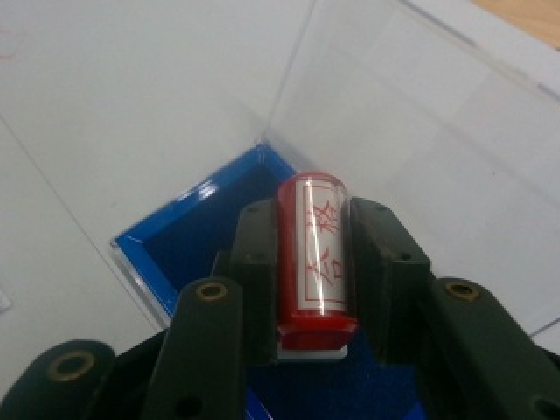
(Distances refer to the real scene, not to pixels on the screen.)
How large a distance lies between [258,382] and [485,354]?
0.099 m

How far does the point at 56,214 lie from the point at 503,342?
19.1 cm

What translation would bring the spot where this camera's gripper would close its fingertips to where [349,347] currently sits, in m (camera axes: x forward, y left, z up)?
(0.031, -0.017, -0.045)

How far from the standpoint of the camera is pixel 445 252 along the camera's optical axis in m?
0.179

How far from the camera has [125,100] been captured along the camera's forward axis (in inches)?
8.67

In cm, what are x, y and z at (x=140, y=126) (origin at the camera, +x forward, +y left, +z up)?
(21.1, 7.8, 4.6)

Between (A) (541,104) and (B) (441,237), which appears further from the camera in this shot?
(A) (541,104)

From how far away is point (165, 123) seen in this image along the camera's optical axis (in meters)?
0.213

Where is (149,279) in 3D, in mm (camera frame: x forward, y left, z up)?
(153, 53, -28)

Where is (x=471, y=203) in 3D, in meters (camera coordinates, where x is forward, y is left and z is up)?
(0.193, -0.097, 0.003)

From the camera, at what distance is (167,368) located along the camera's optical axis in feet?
0.171

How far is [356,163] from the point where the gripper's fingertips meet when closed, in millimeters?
100

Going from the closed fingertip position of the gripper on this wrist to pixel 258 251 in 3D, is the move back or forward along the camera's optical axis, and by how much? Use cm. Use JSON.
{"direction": "back", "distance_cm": 3.4}

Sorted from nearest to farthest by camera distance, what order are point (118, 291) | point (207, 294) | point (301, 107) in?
point (207, 294)
point (118, 291)
point (301, 107)

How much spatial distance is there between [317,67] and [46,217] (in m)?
0.174

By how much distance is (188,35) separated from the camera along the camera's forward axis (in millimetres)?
250

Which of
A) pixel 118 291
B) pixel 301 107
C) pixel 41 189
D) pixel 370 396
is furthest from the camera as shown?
pixel 301 107

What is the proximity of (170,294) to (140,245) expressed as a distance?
0.084ft

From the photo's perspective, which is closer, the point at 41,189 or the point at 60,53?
the point at 41,189

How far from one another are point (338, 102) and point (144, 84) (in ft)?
0.382

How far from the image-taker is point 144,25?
25.4 cm

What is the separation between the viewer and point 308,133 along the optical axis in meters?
0.212

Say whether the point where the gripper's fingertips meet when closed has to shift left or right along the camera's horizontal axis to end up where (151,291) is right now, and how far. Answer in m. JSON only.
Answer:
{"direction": "left", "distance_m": 0.060}

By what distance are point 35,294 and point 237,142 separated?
11.9cm

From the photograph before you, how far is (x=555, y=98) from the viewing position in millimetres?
230

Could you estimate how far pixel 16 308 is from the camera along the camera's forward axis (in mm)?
161

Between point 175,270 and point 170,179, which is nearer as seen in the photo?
point 175,270
